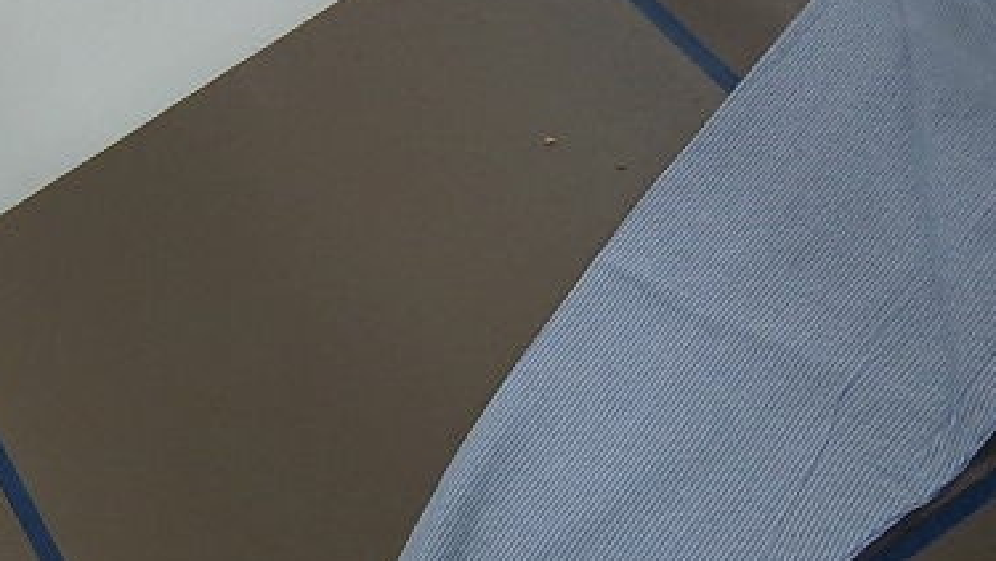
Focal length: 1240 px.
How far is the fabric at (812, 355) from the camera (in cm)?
56.1
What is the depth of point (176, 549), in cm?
56.7
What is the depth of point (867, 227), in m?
0.568
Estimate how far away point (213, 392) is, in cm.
59.5
